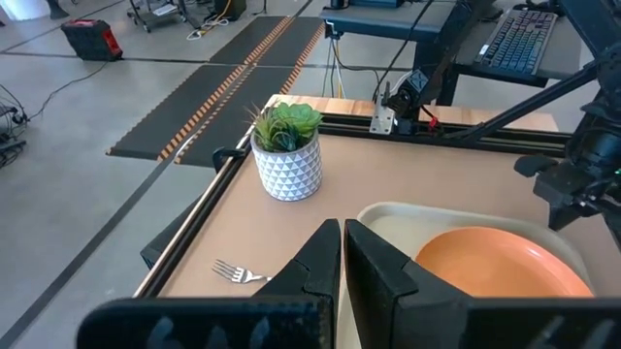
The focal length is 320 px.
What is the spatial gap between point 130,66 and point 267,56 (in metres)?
1.604

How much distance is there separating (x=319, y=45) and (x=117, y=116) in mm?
2266

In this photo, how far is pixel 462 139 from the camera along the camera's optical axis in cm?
83.0

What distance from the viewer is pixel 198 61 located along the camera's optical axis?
3.565 m

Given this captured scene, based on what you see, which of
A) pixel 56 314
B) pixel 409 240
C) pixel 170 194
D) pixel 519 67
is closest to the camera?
pixel 409 240

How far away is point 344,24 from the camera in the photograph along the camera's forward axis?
4.656 feet

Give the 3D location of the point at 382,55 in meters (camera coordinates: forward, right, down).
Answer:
(3.391, 0.752, -1.323)

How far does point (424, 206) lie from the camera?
63.1 cm

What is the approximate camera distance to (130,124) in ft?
8.945

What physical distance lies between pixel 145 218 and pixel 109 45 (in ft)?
9.482

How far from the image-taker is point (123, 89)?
10.522 ft

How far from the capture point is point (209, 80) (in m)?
3.212

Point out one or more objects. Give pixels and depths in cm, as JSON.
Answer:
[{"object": "fork", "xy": [234, 271], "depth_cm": 56.4}]

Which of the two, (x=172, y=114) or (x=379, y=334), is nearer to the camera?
(x=379, y=334)

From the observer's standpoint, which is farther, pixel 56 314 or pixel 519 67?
pixel 56 314

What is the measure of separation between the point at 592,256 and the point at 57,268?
7.434 ft

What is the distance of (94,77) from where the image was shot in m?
3.477

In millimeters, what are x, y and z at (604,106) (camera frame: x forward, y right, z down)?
(418, 391, -96)
